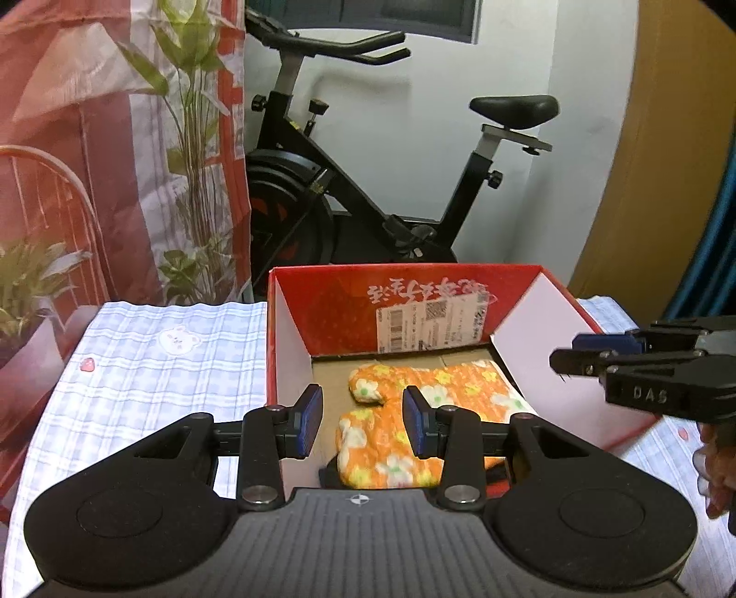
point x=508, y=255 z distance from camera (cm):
127.3
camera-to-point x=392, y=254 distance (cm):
99.2
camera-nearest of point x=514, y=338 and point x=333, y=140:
point x=514, y=338
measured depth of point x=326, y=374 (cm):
37.1
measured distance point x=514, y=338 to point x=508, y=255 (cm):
101.5
